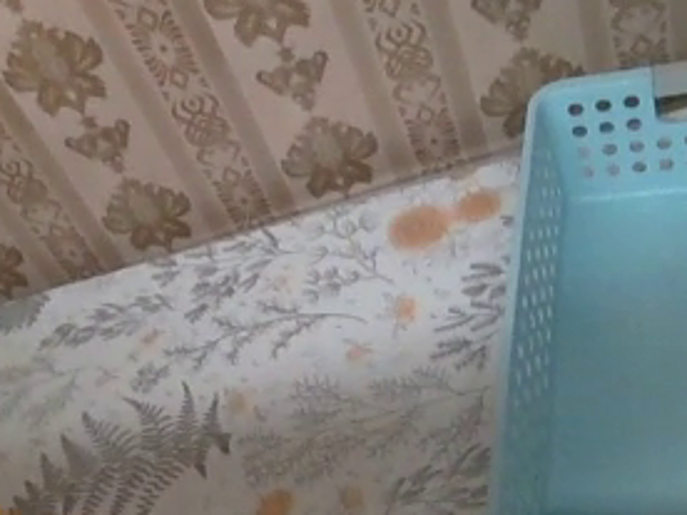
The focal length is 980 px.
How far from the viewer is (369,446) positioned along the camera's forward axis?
0.542 meters

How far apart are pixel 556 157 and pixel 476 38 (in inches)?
3.94

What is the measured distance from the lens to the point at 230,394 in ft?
1.963

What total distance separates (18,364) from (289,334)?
211mm

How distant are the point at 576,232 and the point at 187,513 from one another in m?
0.282

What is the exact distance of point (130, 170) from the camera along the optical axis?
2.232 feet

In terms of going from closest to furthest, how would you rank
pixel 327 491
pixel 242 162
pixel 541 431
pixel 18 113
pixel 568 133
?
pixel 541 431 < pixel 327 491 < pixel 568 133 < pixel 18 113 < pixel 242 162

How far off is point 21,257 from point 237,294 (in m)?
0.192

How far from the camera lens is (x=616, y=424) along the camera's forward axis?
503 millimetres

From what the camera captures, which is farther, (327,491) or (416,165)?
(416,165)

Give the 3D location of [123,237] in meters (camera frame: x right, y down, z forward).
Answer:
(-0.166, -0.015, 0.723)

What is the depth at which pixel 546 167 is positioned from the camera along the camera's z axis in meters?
0.563

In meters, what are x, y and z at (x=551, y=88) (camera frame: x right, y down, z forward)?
(0.115, -0.094, 0.563)

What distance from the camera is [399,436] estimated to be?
0.541 m

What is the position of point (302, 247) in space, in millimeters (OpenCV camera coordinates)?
(-29, -6, 667)

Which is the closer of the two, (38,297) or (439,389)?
(439,389)

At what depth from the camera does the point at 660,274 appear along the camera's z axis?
0.555m

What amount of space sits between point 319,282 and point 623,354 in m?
0.201

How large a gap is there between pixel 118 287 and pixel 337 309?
0.180 m

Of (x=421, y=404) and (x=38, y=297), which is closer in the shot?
(x=421, y=404)

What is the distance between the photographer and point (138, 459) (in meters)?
0.586

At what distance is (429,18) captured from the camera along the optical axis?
2.026 ft

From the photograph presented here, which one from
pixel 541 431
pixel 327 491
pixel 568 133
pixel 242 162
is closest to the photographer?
pixel 541 431
